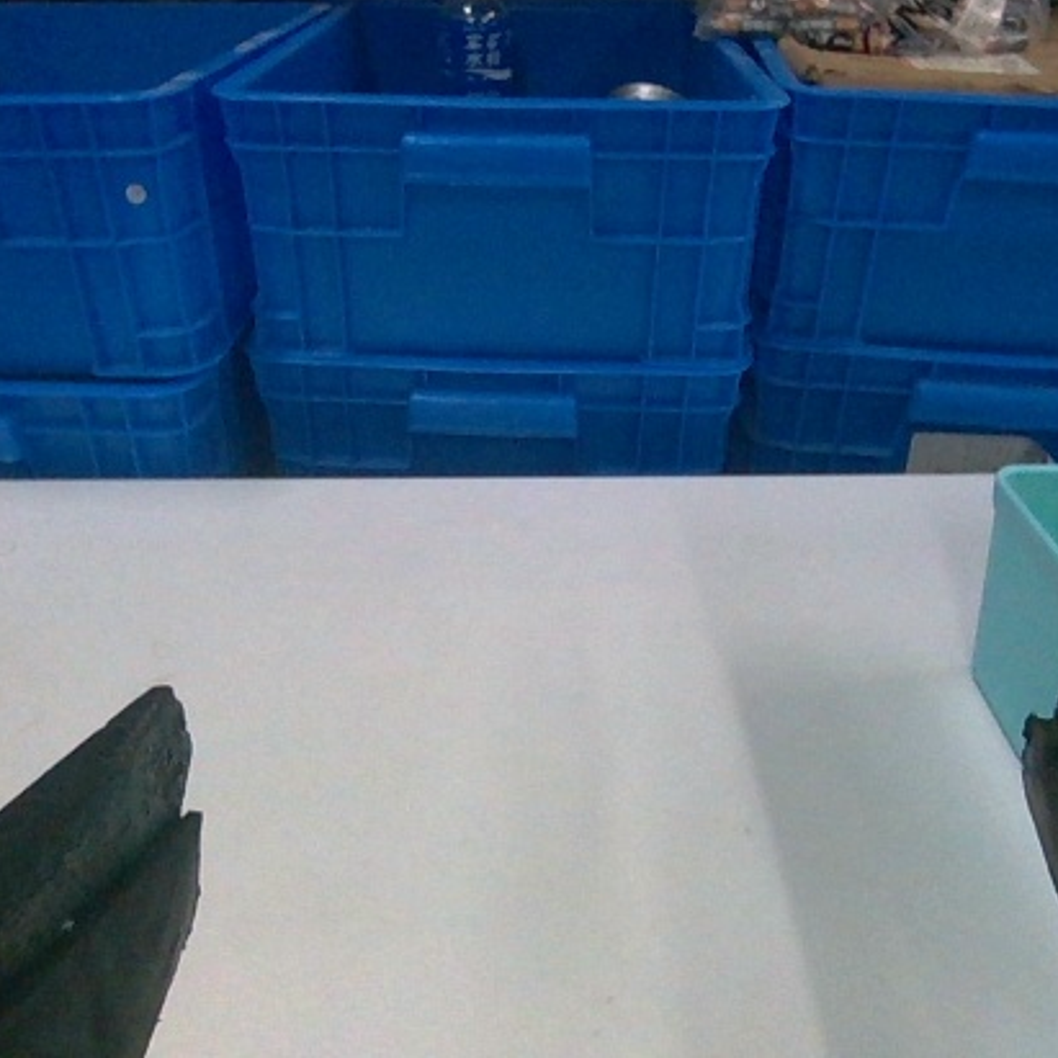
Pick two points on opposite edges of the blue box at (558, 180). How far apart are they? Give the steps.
Actual size ≈ 28.7 cm
Edge pixels: (245, 180), (758, 180)
Apparent size = 758 - 245 = 513 px
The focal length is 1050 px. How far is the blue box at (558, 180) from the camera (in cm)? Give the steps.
Depth = focal length * actual size / apparent size = 1050 * 28.7 / 513 = 58.7 cm
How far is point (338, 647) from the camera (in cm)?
48.8
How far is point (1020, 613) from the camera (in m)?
0.409
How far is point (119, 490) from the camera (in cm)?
59.9
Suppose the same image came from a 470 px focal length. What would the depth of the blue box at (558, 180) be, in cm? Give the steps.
Depth = focal length * actual size / apparent size = 470 * 28.7 / 513 = 26.3 cm
